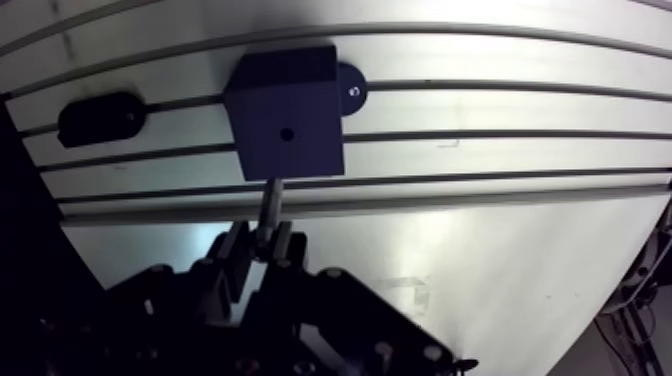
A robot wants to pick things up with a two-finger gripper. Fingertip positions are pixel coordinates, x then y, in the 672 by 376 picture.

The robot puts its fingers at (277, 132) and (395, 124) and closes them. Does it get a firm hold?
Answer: No

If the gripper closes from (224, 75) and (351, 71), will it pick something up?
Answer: Yes

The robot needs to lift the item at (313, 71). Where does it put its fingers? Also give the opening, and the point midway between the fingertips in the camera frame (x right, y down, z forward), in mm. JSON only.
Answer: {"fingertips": [[226, 75], [350, 90]], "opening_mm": 90, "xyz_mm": [-31, -82, 261]}

